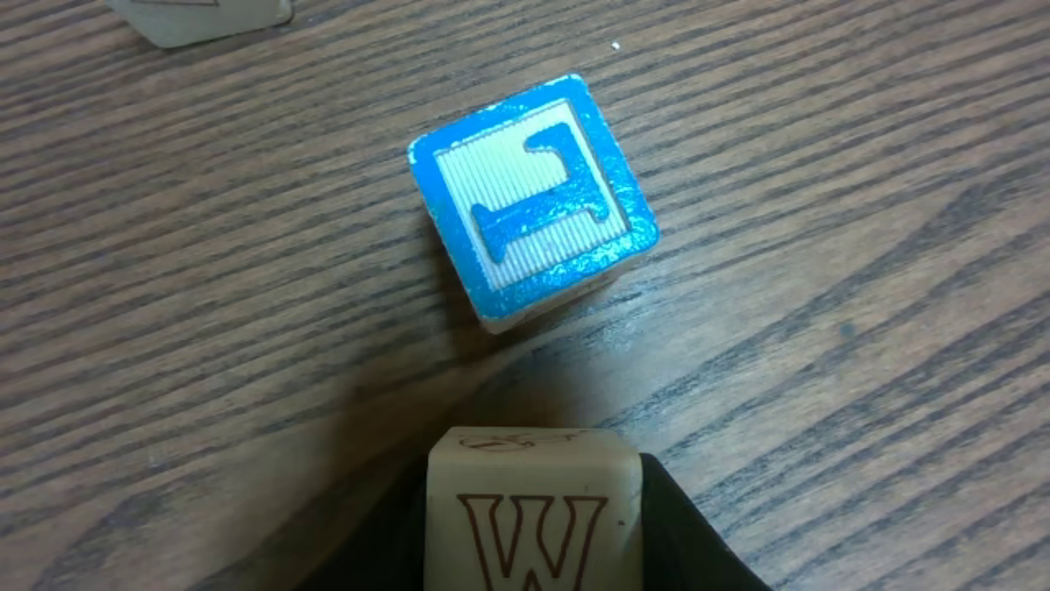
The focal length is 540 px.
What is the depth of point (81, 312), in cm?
10.5
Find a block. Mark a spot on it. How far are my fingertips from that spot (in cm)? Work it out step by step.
Where the fingertips would meet: at (521, 485), depth ≈ 9.5 cm
Block: at (542, 214), depth ≈ 7.7 cm
Forward = object depth - fingertip depth = 7.7 - 9.5 = -1.8 cm
Right of the fingertips ≈ 0.3 cm
Down from the fingertips ≈ -4.6 cm
Total distance = sqrt(forward^2 + right^2 + down^2) = sqrt((-1.8)^2 + 0.3^2 + (-4.6)^2) = 4.9 cm
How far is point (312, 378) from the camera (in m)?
0.104
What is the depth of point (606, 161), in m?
0.078
